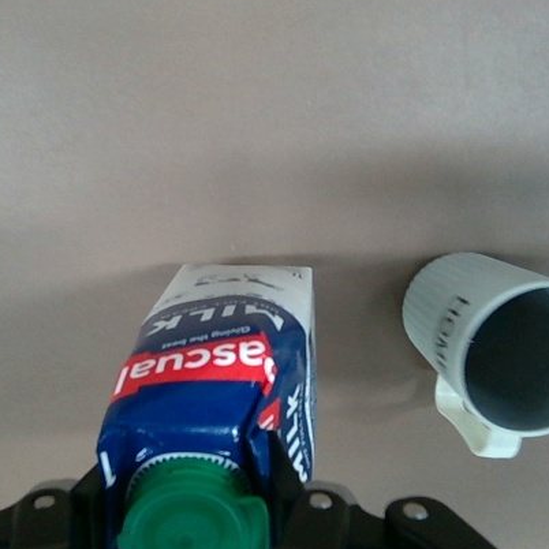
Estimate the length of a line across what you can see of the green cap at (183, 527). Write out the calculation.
True size ≈ 3.3 cm
Endpoints: (123, 527), (268, 527)
Apparent size = 268 - 123 = 145 px
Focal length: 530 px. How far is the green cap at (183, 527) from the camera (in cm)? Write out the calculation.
Distance from the camera = focal length × true size / apparent size = 530 × 3.3 / 145 = 12.1 cm
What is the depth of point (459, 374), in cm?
26.1
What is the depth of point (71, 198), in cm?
34.0
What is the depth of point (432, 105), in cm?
32.8
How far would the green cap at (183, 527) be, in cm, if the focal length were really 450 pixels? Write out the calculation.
Distance from the camera = focal length × true size / apparent size = 450 × 3.3 / 145 = 10.2 cm
